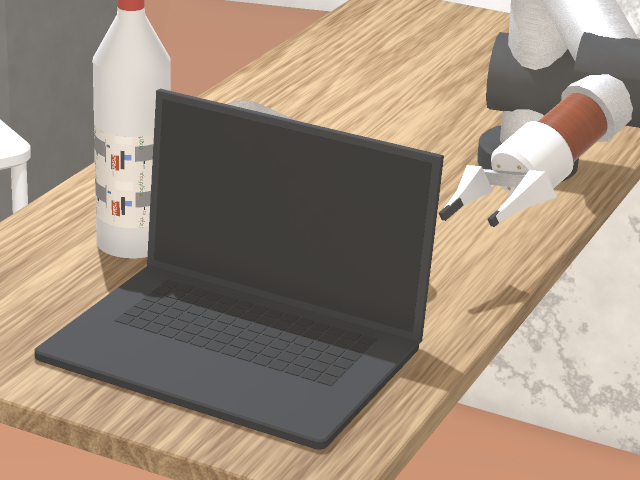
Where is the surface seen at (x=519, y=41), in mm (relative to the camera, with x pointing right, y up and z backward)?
(254, 253, -2197)

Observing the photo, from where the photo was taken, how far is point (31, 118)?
359.3 cm

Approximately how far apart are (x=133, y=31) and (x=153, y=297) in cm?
29.8

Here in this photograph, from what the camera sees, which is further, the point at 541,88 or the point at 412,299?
the point at 541,88

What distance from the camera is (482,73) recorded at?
261.7 cm

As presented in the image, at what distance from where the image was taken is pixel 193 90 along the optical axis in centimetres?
458.4

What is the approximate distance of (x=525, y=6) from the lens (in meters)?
2.163

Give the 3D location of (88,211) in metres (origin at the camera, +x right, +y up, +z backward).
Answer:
(-0.287, 0.035, -2.135)

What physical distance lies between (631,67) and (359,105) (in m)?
0.586

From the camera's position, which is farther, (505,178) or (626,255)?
(626,255)

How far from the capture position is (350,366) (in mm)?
1801

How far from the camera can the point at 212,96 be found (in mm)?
2491

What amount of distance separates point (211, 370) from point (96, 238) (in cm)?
34.2

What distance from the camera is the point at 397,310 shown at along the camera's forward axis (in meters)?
1.854

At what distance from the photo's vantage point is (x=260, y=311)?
6.226ft

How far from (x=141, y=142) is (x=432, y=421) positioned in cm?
48.1

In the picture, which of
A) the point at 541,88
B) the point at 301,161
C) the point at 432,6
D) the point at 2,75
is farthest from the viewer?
the point at 2,75
